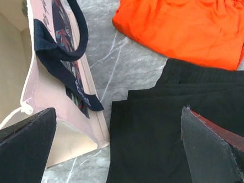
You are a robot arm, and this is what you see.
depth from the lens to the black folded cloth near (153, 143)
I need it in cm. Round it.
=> 37 cm
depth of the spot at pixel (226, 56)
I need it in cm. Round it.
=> 40 cm
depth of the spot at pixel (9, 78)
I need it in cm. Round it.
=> 38 cm
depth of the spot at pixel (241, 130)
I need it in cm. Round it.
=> 35 cm
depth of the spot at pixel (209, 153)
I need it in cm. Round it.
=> 9 cm
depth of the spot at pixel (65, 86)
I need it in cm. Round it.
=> 26 cm
